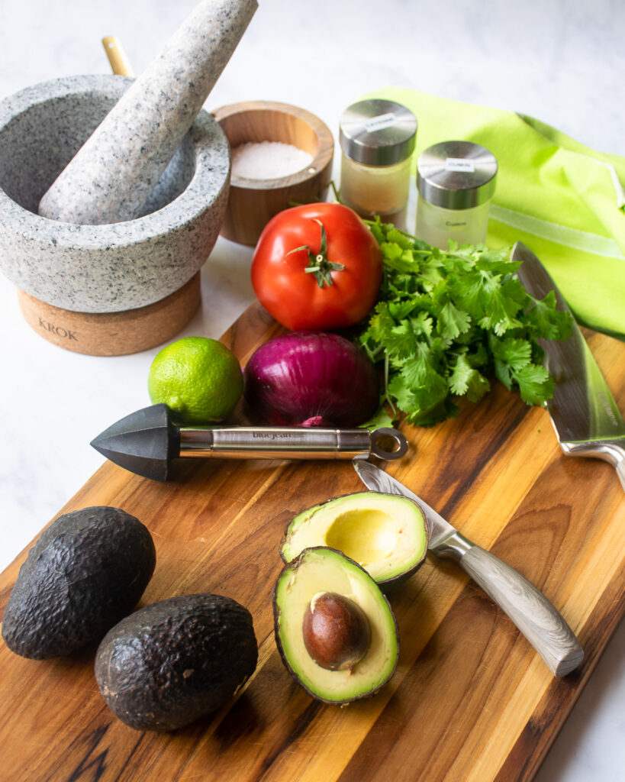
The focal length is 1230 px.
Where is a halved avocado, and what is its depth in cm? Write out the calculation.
Location: (347, 589)
Edge pixels: (303, 550), (362, 696)
Apparent size = √((362 − 303)² + (696 − 550)²) = 157 px
Physical size ≈ 8.7 cm
Depth = focal length × physical size / apparent size = 1230 × 8.7 / 157 = 68.2 cm
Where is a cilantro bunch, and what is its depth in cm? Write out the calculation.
Location: (455, 327)
Edge pixels: (381, 292), (552, 380)
Apparent size = √((552 − 381)² + (380 − 292)²) = 192 px
Physical size ≈ 13.2 cm
Depth = focal length × physical size / apparent size = 1230 × 13.2 / 192 = 84.6 cm
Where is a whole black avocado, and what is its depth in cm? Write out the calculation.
Location: (176, 660)
Edge pixels: (103, 695), (252, 623)
Apparent size = √((252 − 103)² + (695 − 623)²) = 165 px
Physical size ≈ 8.8 cm
Depth = focal length × physical size / apparent size = 1230 × 8.8 / 165 = 65.6 cm
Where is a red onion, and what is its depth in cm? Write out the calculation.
Location: (310, 382)
Edge pixels: (243, 376), (379, 386)
Apparent size = √((379 − 243)² + (386 − 376)²) = 136 px
Physical size ≈ 9.1 cm
Depth = focal length × physical size / apparent size = 1230 × 9.1 / 136 = 82.3 cm
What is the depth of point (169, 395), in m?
0.803
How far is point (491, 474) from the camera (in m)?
0.817
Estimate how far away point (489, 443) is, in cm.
83.7
